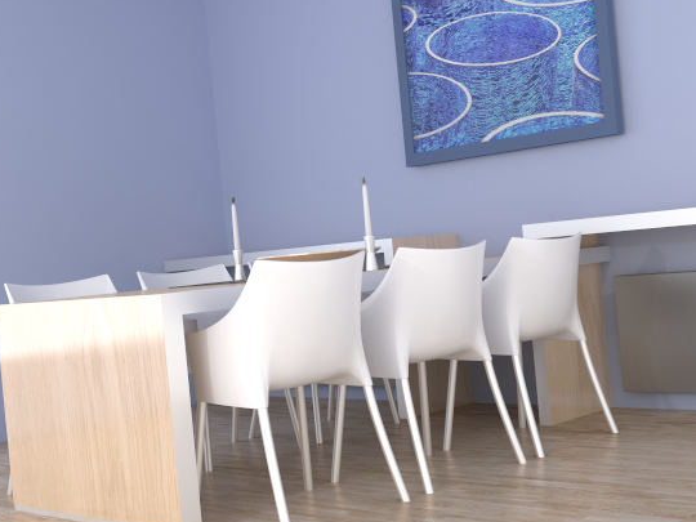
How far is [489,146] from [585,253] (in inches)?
31.1

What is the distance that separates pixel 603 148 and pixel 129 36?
2.94m

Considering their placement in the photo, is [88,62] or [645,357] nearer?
[645,357]

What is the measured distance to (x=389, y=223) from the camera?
5.93m

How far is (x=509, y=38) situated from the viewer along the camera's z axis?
5.20m

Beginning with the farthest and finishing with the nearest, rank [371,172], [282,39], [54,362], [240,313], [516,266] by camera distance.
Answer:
[282,39]
[371,172]
[516,266]
[54,362]
[240,313]

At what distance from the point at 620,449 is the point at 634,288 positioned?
98 centimetres

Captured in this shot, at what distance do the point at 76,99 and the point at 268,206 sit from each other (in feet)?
3.93

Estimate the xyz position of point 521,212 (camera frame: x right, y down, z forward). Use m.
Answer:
(0.81, -0.23, 5.31)

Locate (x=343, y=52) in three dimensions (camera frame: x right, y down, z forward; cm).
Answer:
(-2, -111, 609)

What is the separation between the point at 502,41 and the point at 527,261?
1494 mm

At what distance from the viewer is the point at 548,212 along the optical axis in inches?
204

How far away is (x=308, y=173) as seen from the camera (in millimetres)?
6361

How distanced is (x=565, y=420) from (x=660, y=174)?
3.66 feet

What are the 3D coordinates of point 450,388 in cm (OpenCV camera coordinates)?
(39, 49, 437)

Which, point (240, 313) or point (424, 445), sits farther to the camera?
point (424, 445)

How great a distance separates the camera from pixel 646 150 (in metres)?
4.80

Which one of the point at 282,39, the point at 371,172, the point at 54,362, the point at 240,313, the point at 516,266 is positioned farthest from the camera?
the point at 282,39

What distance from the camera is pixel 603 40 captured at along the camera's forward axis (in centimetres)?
483

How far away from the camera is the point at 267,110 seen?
21.6ft

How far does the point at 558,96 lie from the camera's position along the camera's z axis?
5.03 meters

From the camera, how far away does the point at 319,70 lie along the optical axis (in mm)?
6245

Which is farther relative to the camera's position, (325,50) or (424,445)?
(325,50)
